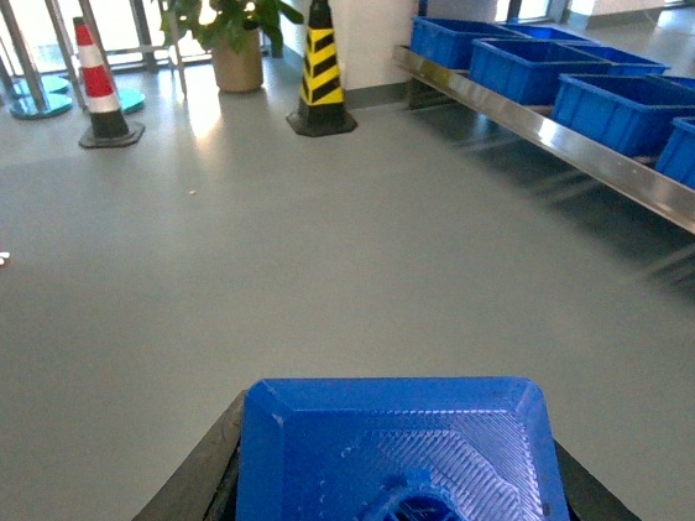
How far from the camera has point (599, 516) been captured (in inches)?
2.43

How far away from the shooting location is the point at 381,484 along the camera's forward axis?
0.063 meters

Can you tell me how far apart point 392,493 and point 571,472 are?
2.6 centimetres

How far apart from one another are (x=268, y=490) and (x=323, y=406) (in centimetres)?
1.3

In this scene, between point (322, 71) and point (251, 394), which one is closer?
point (251, 394)

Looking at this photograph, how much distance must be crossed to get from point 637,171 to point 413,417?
1.793 metres

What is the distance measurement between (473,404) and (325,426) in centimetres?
2.1

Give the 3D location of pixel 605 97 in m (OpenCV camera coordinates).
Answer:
(0.864, -0.547, 1.704)

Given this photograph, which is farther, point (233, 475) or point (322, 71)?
point (322, 71)

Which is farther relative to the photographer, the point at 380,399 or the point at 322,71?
the point at 322,71

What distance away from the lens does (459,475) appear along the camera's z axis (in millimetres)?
65

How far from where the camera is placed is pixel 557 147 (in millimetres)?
1849

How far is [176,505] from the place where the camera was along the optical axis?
0.196ft

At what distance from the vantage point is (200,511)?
0.192ft

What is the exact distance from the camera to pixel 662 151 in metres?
1.563

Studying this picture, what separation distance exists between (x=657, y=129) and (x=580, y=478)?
1913mm

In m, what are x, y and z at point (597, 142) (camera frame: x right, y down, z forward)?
(0.846, -0.397, 1.713)

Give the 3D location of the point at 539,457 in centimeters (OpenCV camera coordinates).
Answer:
(2.7, 2.8, 6.9)

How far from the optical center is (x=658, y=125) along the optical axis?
64.64 inches

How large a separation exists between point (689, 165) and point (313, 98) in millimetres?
1727

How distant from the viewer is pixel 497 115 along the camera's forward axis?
209.0 centimetres
